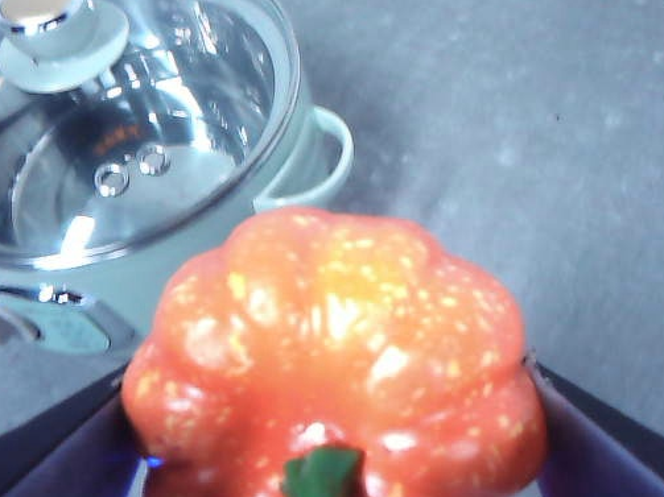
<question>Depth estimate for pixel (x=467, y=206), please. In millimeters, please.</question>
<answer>441</answer>
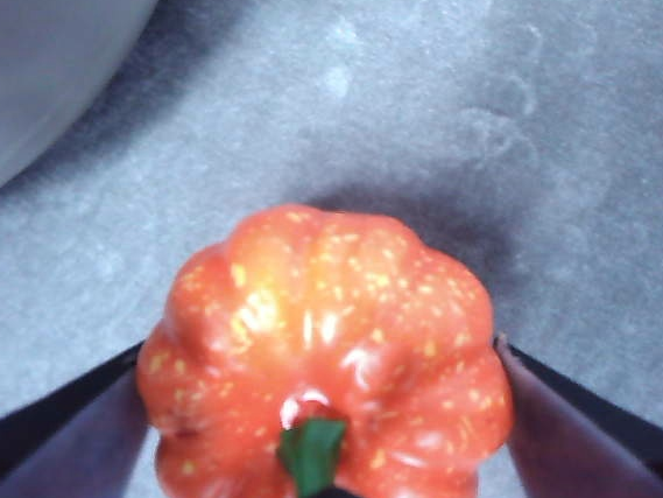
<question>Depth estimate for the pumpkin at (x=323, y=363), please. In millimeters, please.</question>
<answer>99</answer>
